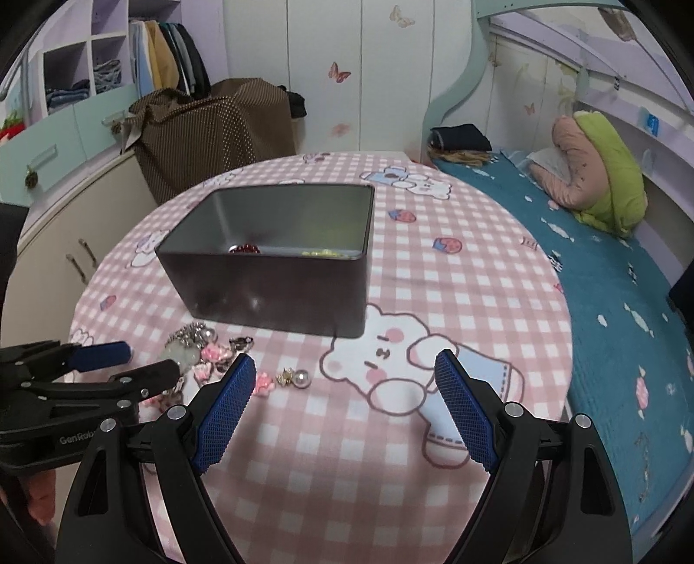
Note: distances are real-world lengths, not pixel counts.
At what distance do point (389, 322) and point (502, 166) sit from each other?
1.58m

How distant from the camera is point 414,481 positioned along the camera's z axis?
0.11m

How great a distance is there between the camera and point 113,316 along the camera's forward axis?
199 millimetres

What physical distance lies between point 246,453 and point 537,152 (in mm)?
1709

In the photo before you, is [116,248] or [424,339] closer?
[424,339]

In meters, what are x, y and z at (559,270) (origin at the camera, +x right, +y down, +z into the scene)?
(0.686, -0.059, 0.636)

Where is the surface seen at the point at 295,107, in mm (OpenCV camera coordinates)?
(-236, -936, 1145)

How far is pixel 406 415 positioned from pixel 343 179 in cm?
33.0

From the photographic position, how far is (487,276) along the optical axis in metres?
0.22

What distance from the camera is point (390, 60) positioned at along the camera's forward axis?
1061 millimetres

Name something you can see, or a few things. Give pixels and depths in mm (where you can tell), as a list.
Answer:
- brown dotted bag [213, 130]: 691 mm
- tin [278, 282]: 152 mm
- red bracelet [244, 248]
- yellow-green bracelet [323, 253]
- teal cover [607, 278]
- green-pink cushion [599, 165]

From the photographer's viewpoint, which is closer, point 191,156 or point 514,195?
point 191,156

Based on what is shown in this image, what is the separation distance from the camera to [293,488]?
111mm

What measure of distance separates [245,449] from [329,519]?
0.06m

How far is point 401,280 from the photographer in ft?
0.71

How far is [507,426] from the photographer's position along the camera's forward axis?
2.45 inches

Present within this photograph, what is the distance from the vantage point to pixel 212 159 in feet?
2.50

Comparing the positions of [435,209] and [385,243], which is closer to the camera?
[385,243]
